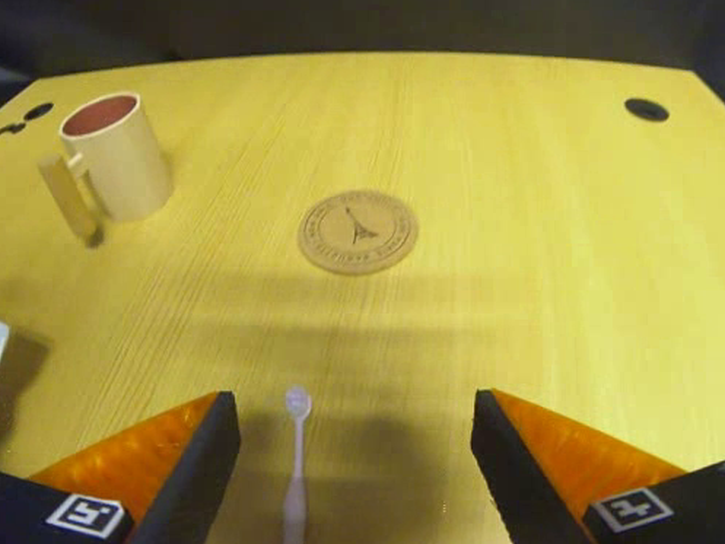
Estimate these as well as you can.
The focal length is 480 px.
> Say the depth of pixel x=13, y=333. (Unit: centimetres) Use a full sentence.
From the viewpoint of this photo, pixel x=13, y=333 is 28.4cm away.
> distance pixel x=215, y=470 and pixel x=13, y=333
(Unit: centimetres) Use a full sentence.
Taking depth into account, pixel x=215, y=470 and pixel x=13, y=333 are 27.1cm apart.
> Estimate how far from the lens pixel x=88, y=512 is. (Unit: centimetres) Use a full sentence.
From the lens, pixel x=88, y=512 is about 7.3cm away.
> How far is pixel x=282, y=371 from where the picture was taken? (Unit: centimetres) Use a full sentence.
The image puts pixel x=282, y=371 at a depth of 27.0cm.
